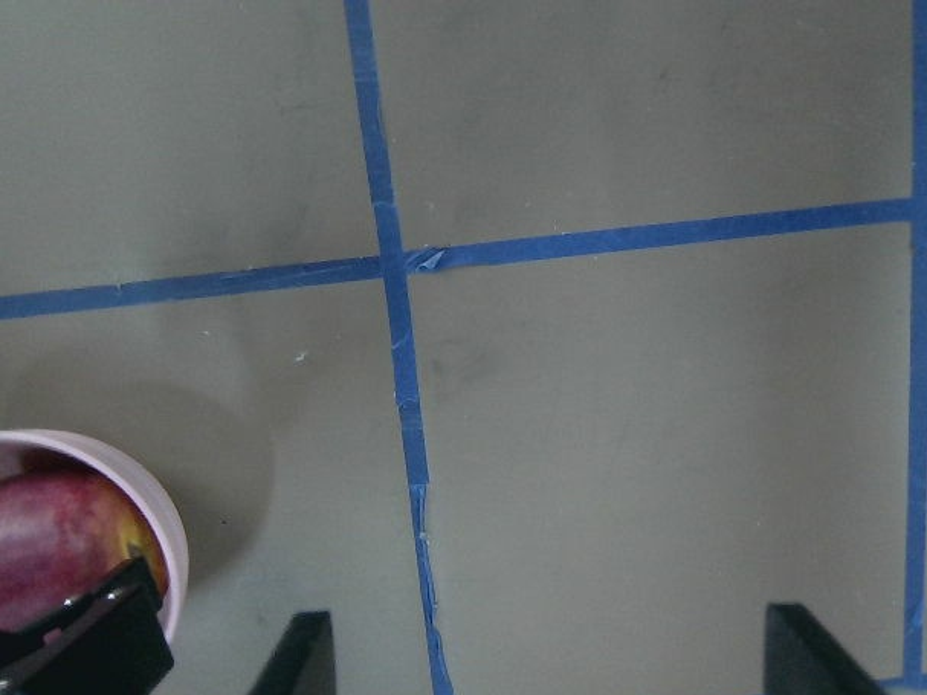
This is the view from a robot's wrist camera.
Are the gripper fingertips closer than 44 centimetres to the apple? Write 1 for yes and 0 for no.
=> 1
